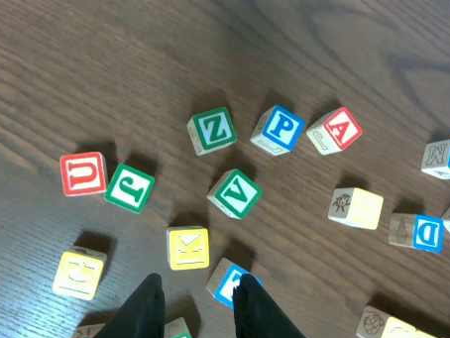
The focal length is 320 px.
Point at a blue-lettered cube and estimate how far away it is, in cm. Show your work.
Location: (281, 125)
Endpoints: (265, 151), (289, 112)
Size in the image = sqrt((289 - 265)**2 + (151 - 112)**2) = 46 px
Actual size ~ 3.9 cm
Depth = focal length * actual size / size in the image = 320 * 3.9 / 46 = 27.1 cm
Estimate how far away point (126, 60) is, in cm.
28.1
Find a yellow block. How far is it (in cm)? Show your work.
Location: (188, 241)
Endpoints: (187, 229), (189, 269)
Size in the image = sqrt((189 - 187)**2 + (269 - 229)**2) = 40 px
Actual size ~ 3.1 cm
Depth = focal length * actual size / size in the image = 320 * 3.1 / 40 = 24.8 cm
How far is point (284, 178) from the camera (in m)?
0.299
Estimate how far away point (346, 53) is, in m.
0.319
